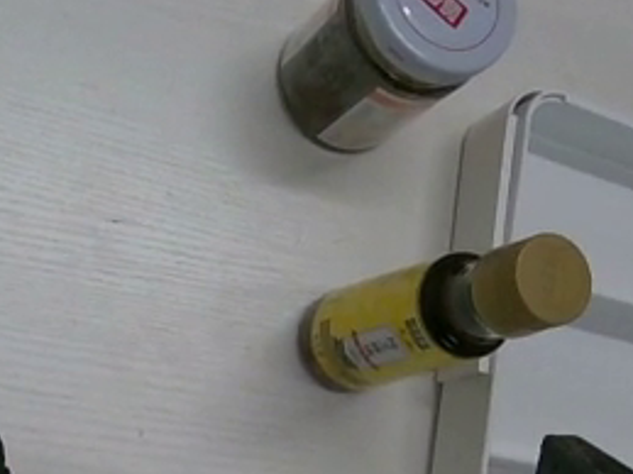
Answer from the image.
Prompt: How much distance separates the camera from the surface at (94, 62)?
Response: 15.8 inches

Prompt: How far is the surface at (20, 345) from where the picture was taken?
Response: 14.3 inches

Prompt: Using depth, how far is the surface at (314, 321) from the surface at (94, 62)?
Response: 5.5 inches

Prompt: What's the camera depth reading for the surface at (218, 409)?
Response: 15.3 inches

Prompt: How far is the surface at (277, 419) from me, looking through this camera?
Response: 15.7 inches

